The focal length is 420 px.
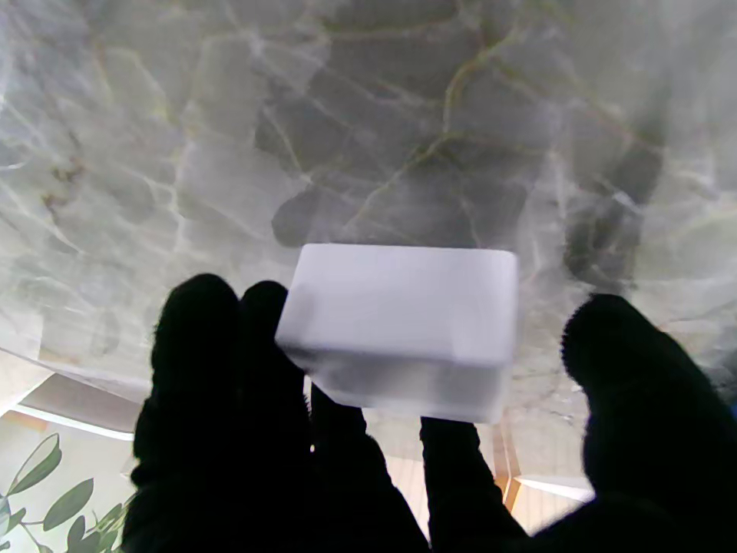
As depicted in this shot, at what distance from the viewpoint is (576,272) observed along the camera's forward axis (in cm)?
10.0

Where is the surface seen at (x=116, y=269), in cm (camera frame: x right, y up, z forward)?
(-9.3, 0.3, 16.0)

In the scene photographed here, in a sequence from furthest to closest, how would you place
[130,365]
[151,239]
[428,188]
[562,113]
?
[130,365]
[151,239]
[428,188]
[562,113]

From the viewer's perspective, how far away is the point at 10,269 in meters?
0.18

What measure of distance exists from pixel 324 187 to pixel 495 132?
39 millimetres

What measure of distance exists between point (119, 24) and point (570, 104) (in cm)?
7.3

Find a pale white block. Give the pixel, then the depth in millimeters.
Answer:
[403,322], 85 millimeters

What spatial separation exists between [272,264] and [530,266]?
0.247 feet

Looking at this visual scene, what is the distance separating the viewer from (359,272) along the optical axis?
9.4 cm

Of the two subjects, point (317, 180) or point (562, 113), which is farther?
point (317, 180)

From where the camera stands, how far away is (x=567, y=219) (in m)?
0.09

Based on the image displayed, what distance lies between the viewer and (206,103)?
80 mm

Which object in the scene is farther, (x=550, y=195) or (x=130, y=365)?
(x=130, y=365)

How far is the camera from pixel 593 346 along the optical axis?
73 mm

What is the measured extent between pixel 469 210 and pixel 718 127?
4.4 centimetres

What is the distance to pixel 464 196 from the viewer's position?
8.7cm

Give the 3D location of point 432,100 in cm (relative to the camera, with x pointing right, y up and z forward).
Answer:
(1.1, 2.9, 6.9)

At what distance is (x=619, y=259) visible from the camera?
0.09 meters
